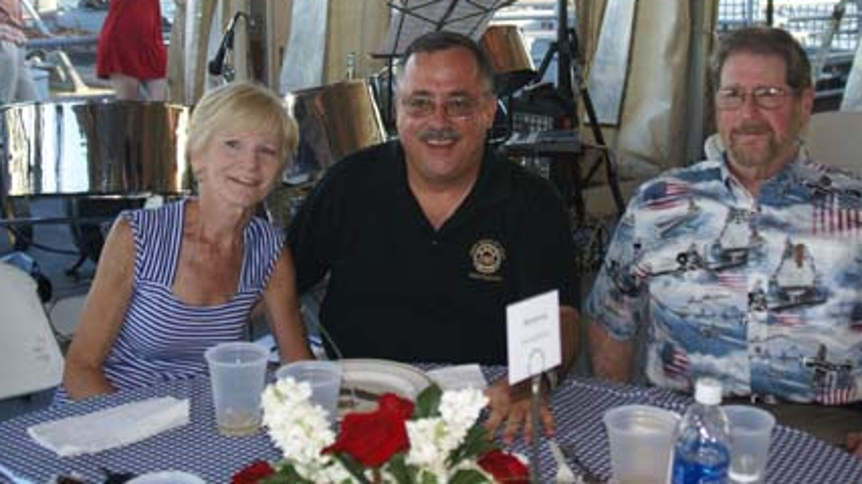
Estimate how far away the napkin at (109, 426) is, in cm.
166.9
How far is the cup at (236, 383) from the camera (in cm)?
164.0
